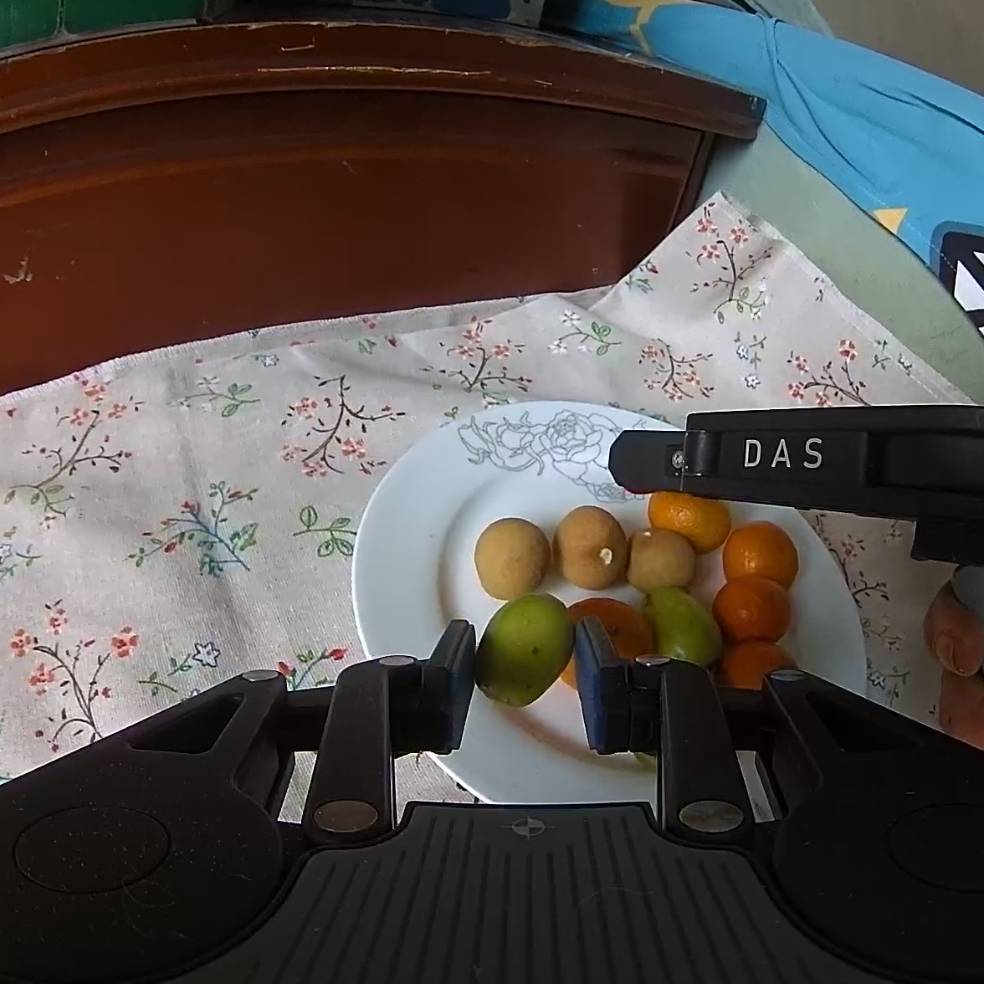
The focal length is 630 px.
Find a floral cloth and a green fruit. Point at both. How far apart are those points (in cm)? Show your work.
Floral cloth: pixel (84, 549), depth ≈ 19.0 cm
Green fruit: pixel (526, 643), depth ≈ 14.1 cm
Difference across the image ≈ 16.6 cm
Depth difference = 19.0 - 14.1 = 4.9 cm
Total distance = sqrt(difference across the image^2 + depth difference^2) = sqrt(16.6^2 + 4.9^2) = 17.3 cm
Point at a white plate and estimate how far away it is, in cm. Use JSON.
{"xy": [535, 462], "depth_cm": 26.9}
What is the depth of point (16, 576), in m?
0.173
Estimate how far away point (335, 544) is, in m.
0.224
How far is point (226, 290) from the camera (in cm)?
26.2
